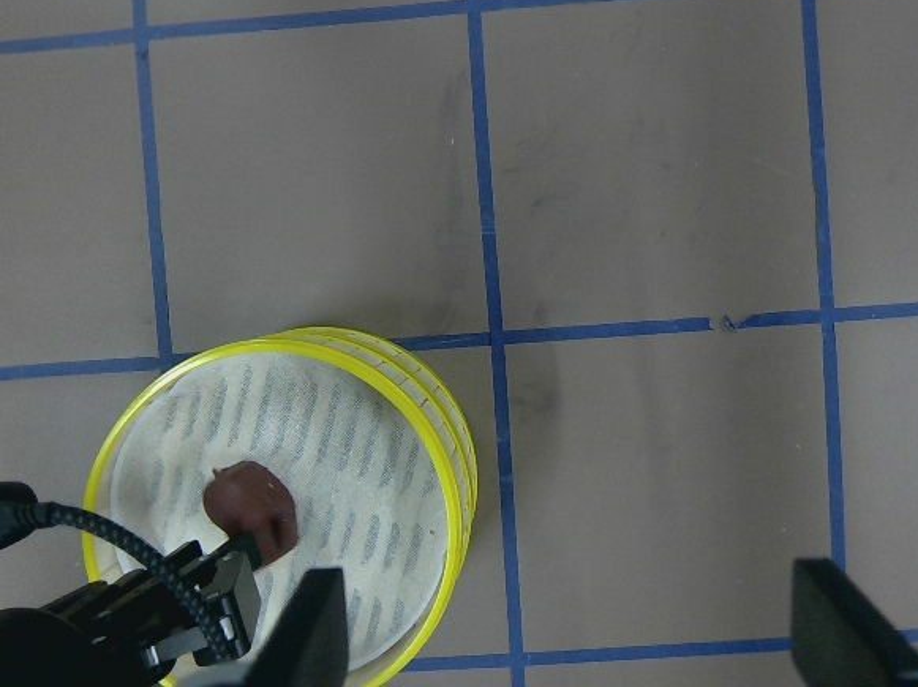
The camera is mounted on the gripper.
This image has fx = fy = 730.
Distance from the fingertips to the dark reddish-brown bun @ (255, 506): 309 mm.
